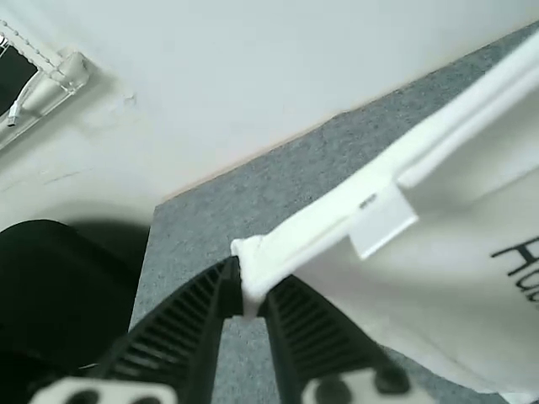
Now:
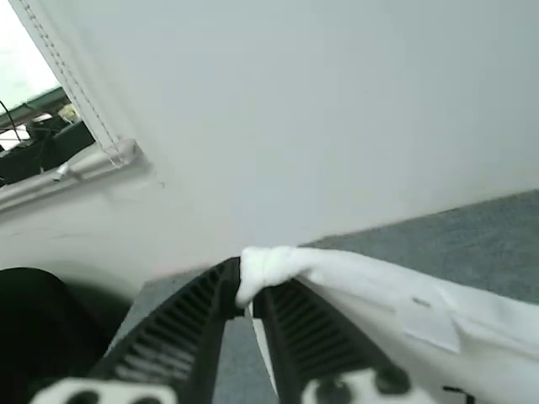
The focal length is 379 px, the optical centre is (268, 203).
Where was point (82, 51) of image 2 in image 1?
out of view
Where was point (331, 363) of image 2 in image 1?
on the gripper
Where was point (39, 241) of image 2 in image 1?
[31, 191]
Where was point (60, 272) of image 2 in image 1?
[63, 215]
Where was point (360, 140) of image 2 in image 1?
out of view
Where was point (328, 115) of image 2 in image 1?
out of view
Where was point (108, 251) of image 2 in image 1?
[105, 184]
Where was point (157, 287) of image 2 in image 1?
[170, 209]
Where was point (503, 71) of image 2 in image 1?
out of view
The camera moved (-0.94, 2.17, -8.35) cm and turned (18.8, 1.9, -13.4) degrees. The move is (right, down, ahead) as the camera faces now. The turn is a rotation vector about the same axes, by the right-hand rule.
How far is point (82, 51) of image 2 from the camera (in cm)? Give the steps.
Same point in image 1: out of view, so can't triangulate
Depth by eye ≈ 52.3 cm
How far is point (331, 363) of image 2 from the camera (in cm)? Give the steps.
Same point in image 1: it moves with the camera, so can't triangulate
Depth by eye ≈ 8.5 cm
